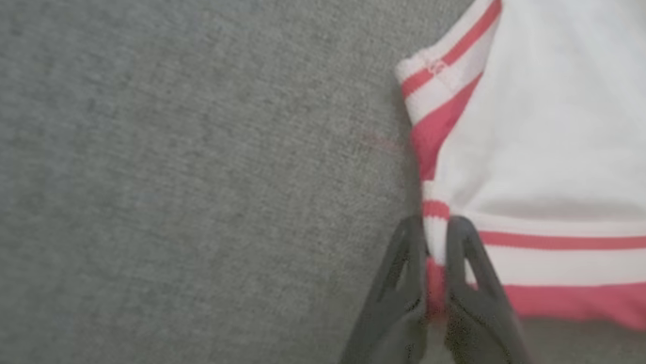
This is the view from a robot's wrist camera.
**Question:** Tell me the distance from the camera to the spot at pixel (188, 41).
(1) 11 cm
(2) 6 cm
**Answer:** 1

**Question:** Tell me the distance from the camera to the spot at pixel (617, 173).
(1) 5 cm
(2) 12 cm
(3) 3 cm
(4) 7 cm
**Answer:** 2

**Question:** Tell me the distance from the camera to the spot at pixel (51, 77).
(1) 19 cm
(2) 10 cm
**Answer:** 2

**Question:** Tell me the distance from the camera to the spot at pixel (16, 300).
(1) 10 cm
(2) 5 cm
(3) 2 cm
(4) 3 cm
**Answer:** 1

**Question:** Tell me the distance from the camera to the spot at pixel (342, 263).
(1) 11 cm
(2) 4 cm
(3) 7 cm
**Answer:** 1

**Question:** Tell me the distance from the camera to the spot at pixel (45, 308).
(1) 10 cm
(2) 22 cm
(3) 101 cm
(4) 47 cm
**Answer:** 1

